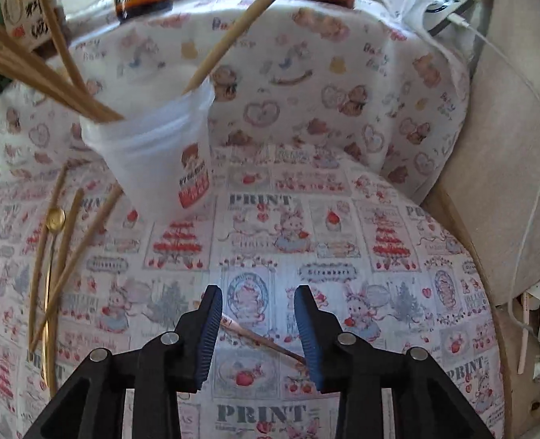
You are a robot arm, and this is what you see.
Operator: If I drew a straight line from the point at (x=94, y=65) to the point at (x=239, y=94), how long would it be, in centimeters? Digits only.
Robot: 14.6
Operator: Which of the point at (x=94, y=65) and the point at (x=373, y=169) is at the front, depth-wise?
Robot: point at (x=94, y=65)
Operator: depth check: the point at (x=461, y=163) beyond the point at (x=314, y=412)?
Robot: Yes.
